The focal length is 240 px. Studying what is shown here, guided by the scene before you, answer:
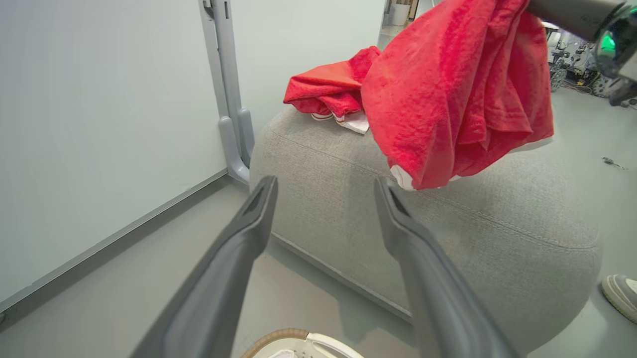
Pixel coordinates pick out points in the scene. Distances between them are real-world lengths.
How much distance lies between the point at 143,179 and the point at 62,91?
0.231 meters

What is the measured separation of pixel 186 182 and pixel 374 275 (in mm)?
552

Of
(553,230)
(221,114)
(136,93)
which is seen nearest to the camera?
(553,230)

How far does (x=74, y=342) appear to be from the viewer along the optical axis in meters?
0.400

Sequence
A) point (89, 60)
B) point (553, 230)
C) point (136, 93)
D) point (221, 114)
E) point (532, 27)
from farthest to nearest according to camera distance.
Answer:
point (221, 114), point (136, 93), point (89, 60), point (553, 230), point (532, 27)

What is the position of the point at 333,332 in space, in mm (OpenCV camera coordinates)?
(27, 267, 452)

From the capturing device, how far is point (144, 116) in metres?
0.514

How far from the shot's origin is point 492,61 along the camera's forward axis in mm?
185

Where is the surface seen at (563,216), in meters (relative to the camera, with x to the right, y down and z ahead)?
(0.296, 0.032, 0.282)

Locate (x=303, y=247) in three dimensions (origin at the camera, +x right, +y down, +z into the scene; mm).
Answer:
(-29, 110, 465)

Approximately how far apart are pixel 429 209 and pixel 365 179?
0.095 meters

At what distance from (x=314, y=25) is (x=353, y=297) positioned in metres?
0.859

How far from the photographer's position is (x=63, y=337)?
15.89 inches

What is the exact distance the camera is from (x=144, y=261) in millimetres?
538

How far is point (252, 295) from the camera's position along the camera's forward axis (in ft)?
1.647

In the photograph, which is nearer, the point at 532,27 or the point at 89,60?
the point at 532,27

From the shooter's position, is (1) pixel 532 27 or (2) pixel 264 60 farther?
(2) pixel 264 60

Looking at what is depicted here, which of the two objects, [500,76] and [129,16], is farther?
[129,16]

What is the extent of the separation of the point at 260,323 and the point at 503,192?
17.90 inches

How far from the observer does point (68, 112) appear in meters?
0.404

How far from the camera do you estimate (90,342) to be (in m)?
0.405

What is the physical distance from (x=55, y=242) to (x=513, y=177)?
2.671 feet

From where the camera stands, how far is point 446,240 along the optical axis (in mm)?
314
